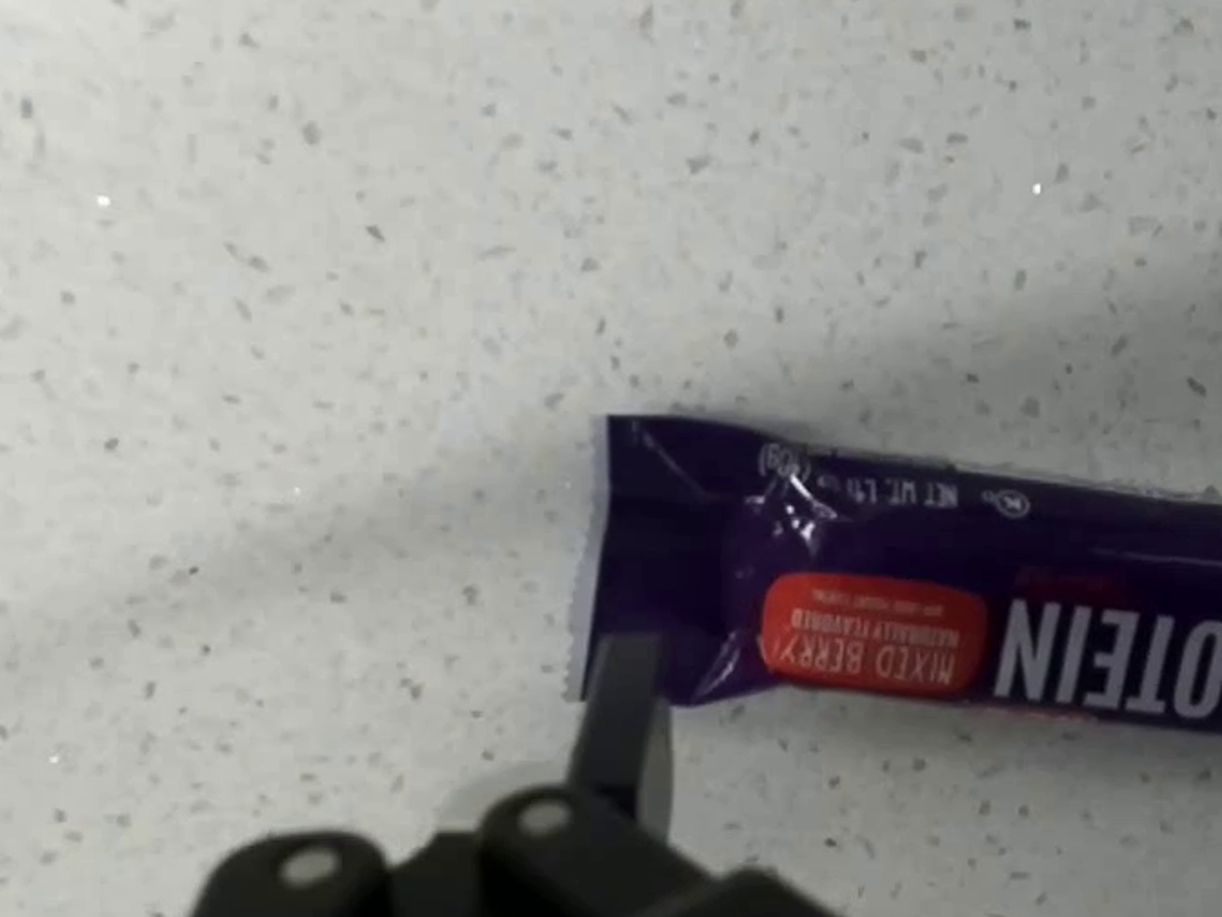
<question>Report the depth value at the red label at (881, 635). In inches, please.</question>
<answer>8.3 in.</answer>
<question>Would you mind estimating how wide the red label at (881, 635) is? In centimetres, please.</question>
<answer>1.9 cm.</answer>
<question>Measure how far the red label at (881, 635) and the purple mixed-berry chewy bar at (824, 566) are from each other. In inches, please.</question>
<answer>0.6 in.</answer>
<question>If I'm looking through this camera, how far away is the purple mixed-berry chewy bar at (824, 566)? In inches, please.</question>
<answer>8.2 in.</answer>
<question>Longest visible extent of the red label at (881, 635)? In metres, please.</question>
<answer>0.036 m.</answer>
